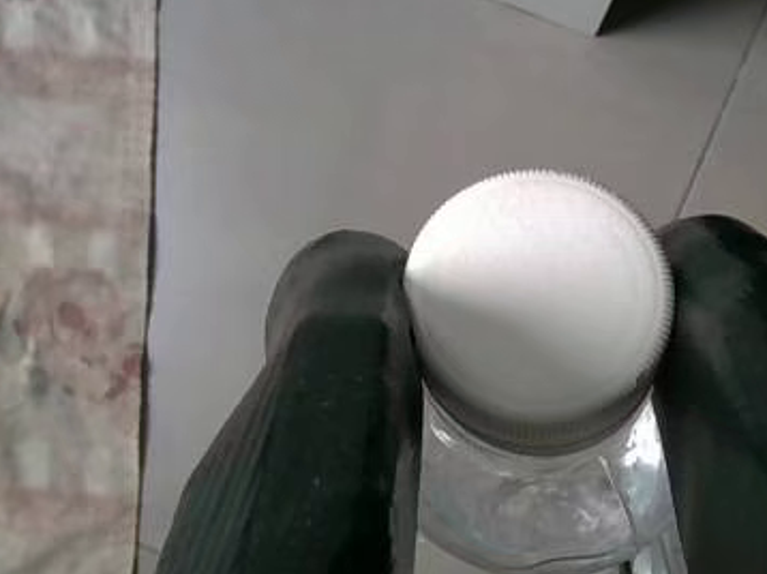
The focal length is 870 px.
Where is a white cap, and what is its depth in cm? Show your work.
Position in the image: (538, 277)
Edge pixels: (516, 174), (571, 449)
Apparent size = √((571 - 516)² + (449 - 174)²) = 280 px
True size ≈ 2.8 cm
Depth = focal length · true size / apparent size = 870 · 2.8 / 280 = 8.7 cm
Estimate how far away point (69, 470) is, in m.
0.700
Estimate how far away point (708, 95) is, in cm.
64.0
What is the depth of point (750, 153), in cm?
64.1
